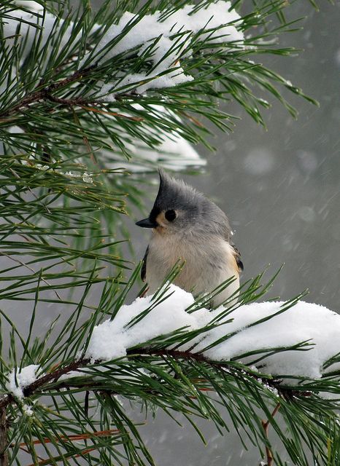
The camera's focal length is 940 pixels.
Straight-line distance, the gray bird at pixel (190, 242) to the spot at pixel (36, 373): 9.5 inches.
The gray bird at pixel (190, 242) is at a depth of 24.2 inches.
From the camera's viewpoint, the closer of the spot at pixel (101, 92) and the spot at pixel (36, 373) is the spot at pixel (36, 373).
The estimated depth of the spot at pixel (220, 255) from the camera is 23.6 inches.
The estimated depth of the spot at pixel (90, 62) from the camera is 17.8 inches.
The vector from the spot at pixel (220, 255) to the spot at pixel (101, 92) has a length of 7.1 inches.
